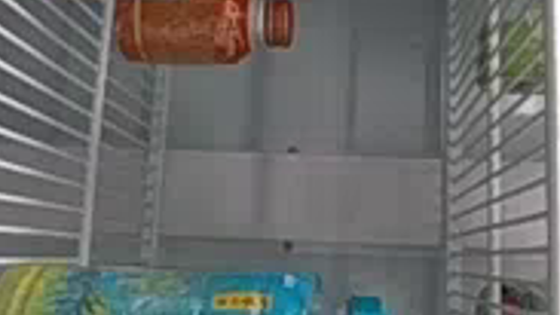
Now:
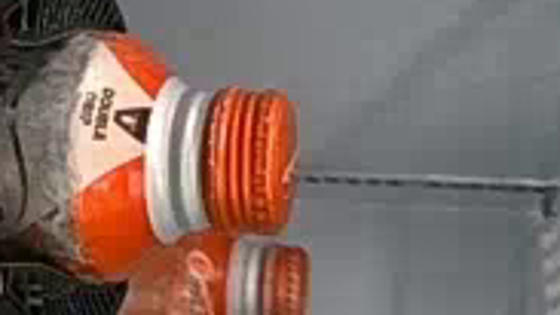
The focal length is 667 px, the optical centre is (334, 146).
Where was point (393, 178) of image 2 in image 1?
out of view
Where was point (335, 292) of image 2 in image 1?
[310, 38]
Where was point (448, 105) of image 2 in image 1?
out of view
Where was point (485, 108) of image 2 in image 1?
out of view
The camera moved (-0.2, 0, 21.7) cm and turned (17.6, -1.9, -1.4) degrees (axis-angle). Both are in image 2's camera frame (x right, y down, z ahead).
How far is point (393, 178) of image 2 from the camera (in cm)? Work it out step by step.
Match in image 1: out of view, so can't triangulate
Estimated depth: about 45.9 cm
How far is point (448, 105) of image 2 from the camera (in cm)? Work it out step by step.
Match in image 1: out of view, so can't triangulate
Estimated depth: about 36.9 cm
